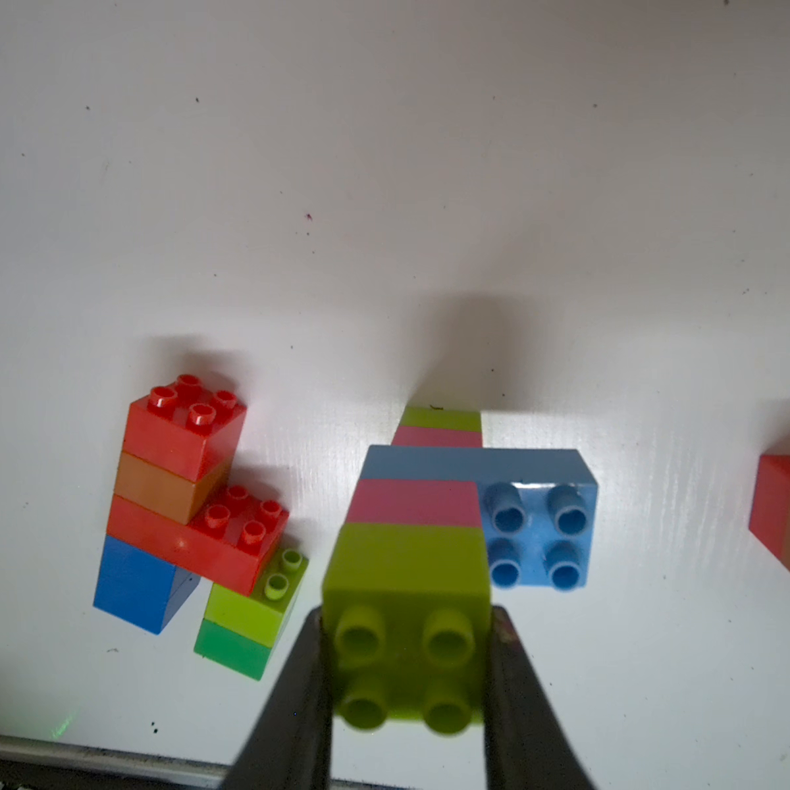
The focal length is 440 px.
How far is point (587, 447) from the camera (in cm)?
17.8
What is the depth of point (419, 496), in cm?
10.8
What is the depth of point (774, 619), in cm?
18.7
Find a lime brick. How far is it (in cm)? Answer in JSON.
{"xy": [407, 610], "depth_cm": 7.8}
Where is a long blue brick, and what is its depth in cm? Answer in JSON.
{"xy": [143, 590], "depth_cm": 18.7}
